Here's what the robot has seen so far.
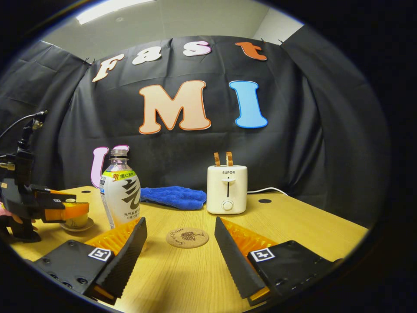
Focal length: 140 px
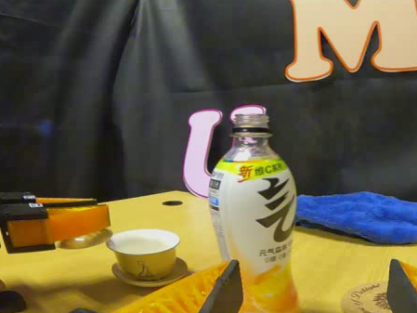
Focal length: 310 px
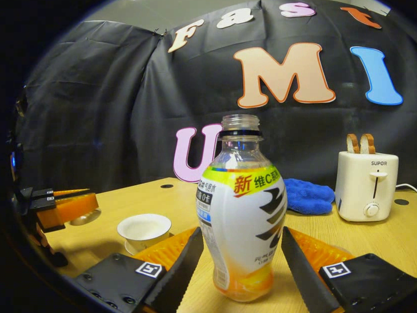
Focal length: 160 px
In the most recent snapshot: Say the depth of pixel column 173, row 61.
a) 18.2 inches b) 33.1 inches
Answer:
b) 33.1 inches
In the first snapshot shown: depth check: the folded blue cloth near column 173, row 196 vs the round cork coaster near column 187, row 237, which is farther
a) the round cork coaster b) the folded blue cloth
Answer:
b) the folded blue cloth
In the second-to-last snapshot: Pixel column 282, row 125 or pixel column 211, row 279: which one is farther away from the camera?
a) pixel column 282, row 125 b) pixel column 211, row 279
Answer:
a) pixel column 282, row 125
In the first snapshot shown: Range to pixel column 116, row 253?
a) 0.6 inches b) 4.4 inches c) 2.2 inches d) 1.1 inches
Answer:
c) 2.2 inches
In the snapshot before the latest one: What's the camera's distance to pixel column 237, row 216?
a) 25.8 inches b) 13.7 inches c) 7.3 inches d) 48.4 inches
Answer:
c) 7.3 inches
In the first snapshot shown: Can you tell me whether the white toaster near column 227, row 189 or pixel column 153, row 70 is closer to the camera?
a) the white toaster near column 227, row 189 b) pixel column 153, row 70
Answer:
a) the white toaster near column 227, row 189
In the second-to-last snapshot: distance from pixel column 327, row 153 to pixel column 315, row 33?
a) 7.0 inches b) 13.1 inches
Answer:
b) 13.1 inches
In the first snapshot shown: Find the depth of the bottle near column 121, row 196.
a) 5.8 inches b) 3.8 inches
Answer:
a) 5.8 inches
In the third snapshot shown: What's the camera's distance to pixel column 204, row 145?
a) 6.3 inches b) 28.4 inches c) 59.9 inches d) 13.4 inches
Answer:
b) 28.4 inches
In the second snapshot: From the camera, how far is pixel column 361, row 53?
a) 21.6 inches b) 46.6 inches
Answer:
a) 21.6 inches
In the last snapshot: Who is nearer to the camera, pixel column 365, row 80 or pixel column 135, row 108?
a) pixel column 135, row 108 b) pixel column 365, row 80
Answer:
b) pixel column 365, row 80
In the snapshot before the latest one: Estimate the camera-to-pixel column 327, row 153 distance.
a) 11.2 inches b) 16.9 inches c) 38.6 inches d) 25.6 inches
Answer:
d) 25.6 inches
